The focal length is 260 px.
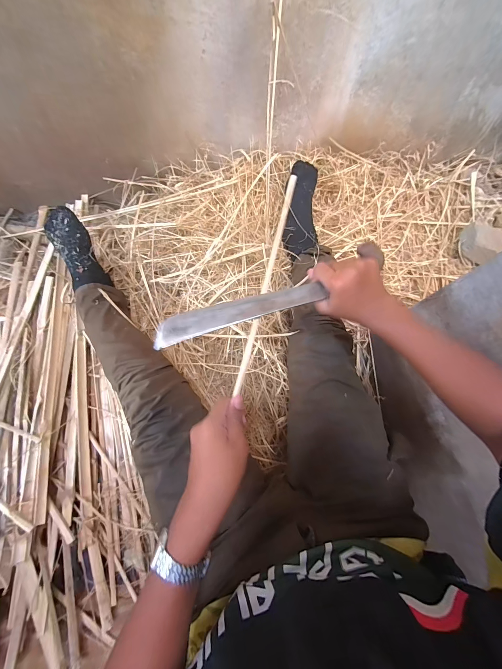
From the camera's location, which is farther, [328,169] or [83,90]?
[328,169]

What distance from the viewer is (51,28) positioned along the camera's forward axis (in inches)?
18.69

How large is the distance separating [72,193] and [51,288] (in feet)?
1.078

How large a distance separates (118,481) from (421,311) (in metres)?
0.784

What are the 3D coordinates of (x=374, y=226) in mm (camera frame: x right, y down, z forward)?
(372, -327, 806)

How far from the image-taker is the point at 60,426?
2.158 ft

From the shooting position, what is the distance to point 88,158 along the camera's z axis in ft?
2.384

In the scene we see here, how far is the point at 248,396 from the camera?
63.2 cm

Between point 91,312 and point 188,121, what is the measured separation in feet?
1.775

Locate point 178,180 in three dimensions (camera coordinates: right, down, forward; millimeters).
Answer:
(-219, -463, 783)

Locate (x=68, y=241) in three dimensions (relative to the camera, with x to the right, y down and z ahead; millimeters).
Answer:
(-465, -236, 658)

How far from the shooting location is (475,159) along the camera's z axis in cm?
87.3

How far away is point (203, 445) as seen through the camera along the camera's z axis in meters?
0.316

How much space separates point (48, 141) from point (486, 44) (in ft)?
3.504

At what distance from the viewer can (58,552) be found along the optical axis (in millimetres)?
577

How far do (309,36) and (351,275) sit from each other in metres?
0.565

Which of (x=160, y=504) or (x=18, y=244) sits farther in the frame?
(x=18, y=244)

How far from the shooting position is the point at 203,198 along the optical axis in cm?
73.2

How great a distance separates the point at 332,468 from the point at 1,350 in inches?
31.93

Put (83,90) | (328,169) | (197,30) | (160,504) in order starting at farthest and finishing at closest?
(328,169), (83,90), (197,30), (160,504)

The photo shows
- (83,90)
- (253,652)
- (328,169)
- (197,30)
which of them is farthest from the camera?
(328,169)

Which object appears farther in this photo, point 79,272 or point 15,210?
point 15,210

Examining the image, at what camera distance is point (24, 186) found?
0.768 metres
